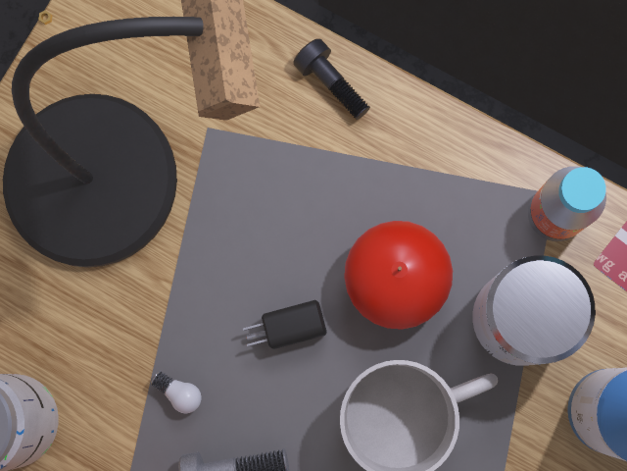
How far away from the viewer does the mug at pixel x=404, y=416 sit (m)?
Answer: Estimated at 0.813 meters.
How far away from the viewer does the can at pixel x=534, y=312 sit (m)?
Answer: Estimated at 0.713 meters.
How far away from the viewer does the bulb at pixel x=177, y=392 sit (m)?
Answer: Estimated at 0.808 meters.
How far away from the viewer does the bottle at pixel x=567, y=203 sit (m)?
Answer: Estimated at 0.724 meters.
